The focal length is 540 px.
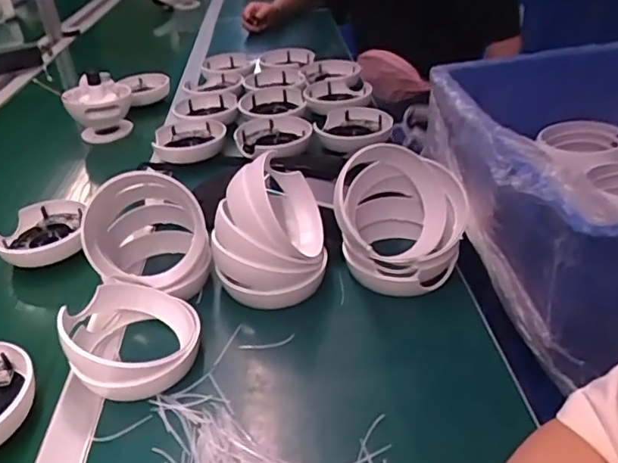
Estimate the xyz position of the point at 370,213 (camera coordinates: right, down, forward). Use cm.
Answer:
(7.0, -2.0, 62.3)

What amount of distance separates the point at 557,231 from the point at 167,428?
366 millimetres

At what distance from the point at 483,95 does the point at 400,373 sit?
0.505m

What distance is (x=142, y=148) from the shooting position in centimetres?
108.7

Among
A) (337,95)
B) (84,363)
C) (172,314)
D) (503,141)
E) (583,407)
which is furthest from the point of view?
(337,95)

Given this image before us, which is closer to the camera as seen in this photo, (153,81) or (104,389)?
(104,389)

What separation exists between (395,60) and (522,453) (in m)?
1.357

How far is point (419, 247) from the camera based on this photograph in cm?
60.9

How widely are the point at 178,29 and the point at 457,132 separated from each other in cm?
169.1

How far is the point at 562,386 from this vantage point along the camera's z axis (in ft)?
1.766

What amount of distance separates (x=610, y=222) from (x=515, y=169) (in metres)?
0.112

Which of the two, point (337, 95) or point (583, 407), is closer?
point (583, 407)

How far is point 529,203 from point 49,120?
2.618 feet

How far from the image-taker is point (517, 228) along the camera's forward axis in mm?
546

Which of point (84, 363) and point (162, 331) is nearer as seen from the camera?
point (84, 363)

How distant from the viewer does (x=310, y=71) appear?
3.843 ft

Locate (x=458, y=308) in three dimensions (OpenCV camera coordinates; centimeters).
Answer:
(14.4, 7.4, 53.5)

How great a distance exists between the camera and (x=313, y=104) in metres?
0.956

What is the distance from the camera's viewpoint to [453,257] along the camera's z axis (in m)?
0.542

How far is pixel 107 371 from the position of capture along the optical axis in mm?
432

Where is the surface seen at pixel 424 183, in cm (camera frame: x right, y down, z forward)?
(12.3, -5.2, 59.1)

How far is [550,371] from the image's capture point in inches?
21.32

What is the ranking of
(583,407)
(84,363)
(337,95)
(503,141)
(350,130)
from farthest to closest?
(337,95) → (350,130) → (503,141) → (84,363) → (583,407)
